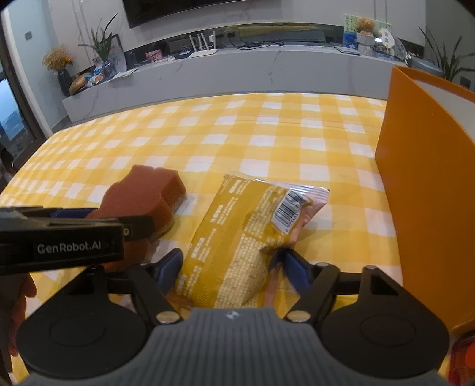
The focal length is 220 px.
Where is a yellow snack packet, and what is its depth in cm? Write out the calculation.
Position in the image: (246, 235)
Endpoints: (199, 224), (269, 261)
Apparent span = √((269 - 199)² + (261 - 224)²) = 79 px
Real span ≈ 5.1 cm
Distance from the camera = focal length × real span / apparent span = 220 × 5.1 / 79 = 14.2 cm
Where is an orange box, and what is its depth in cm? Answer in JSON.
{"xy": [424, 190], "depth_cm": 11.3}
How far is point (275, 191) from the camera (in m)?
0.148
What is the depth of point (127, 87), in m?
1.502
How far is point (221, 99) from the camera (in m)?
0.375
